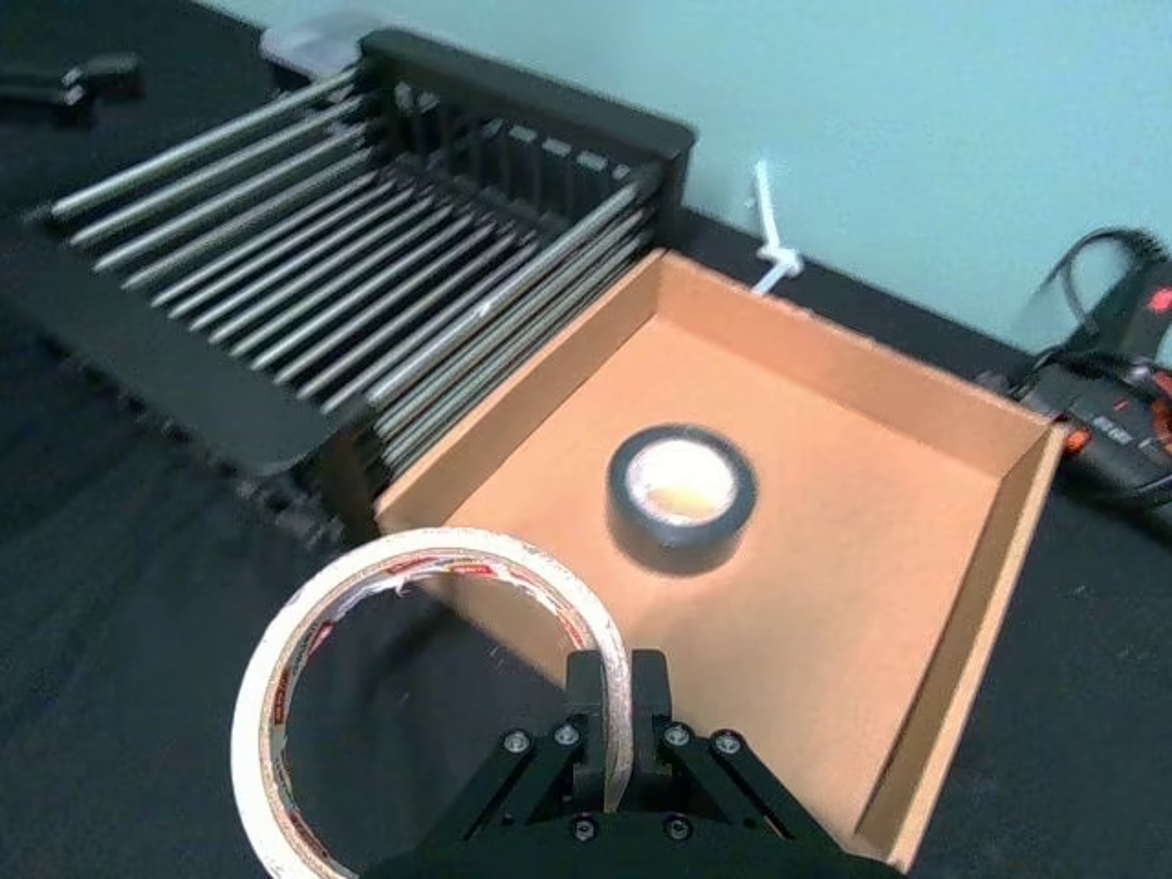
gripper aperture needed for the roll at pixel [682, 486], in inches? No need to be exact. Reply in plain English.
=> 2 in or so.
